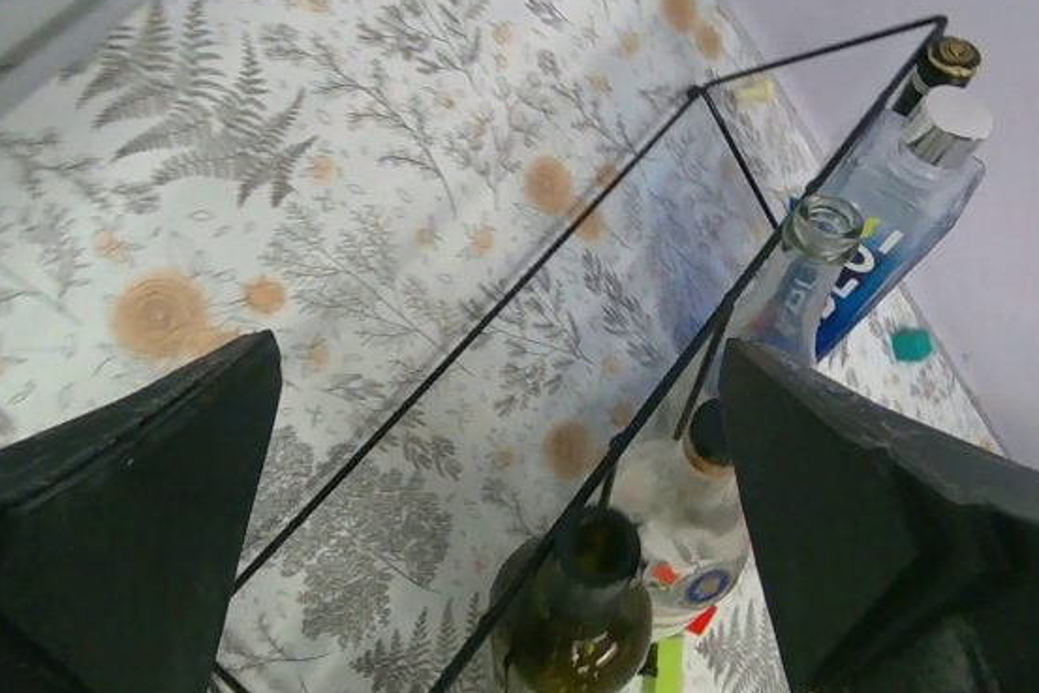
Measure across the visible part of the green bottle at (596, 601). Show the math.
Actual size: about 5.9 cm
Opposite edges: (513, 601), (649, 601)
Apparent size = 649 - 513 = 136 px
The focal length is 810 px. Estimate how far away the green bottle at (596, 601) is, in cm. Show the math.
Depth = focal length * actual size / apparent size = 810 * 5.9 / 136 = 35.1 cm
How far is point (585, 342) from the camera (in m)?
0.572
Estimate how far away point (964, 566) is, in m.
0.071
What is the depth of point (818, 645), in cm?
10.5
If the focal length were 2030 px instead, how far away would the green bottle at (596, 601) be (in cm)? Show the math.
Depth = focal length * actual size / apparent size = 2030 * 5.9 / 136 = 88.1 cm
